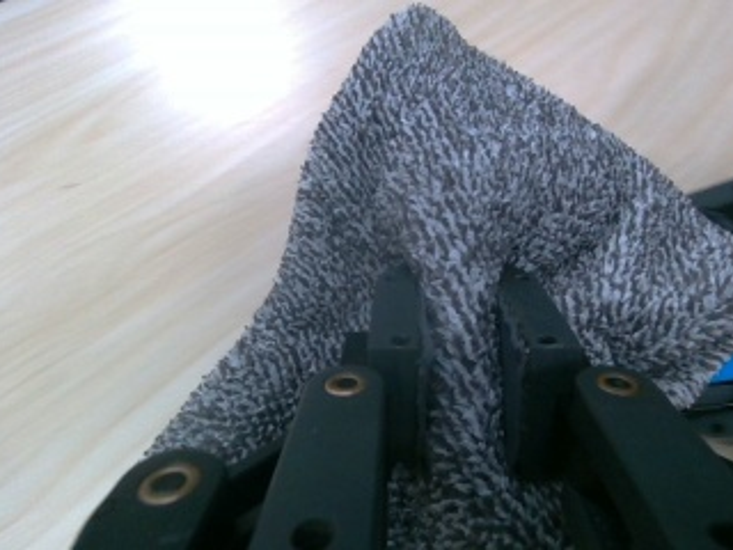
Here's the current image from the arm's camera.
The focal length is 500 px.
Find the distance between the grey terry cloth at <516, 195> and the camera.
I'd estimate 8.6 cm.
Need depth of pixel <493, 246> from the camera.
It's about 8.6 cm away.
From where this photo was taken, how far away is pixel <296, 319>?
9.4 cm, roughly.
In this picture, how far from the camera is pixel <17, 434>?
Pixel <17, 434> sits about 16.9 cm away.
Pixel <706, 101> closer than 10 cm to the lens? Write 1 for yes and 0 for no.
0
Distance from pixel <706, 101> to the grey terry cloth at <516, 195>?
21.2 cm or so.
